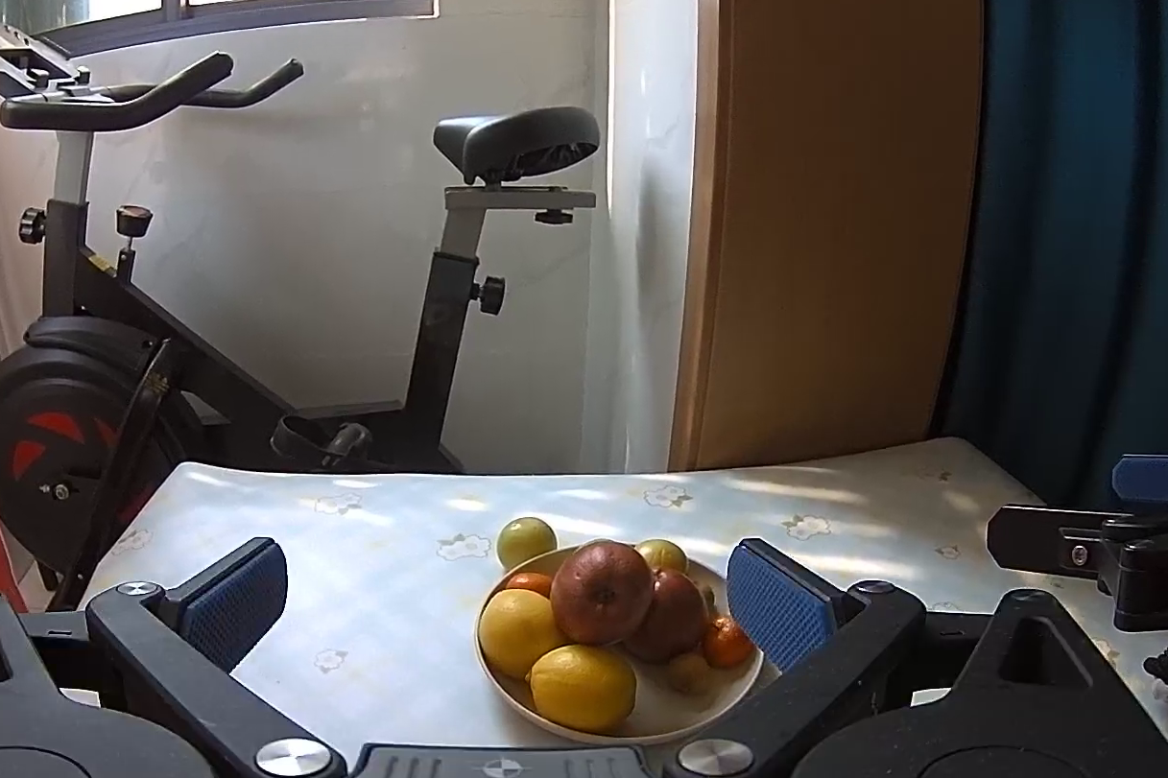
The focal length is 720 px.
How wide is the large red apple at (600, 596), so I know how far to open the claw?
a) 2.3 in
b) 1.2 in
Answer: a
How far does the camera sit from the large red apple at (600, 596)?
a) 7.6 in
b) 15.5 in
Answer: b
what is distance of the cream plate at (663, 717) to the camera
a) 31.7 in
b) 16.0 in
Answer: b
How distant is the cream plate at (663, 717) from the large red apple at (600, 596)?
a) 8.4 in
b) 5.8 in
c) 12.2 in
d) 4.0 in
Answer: d
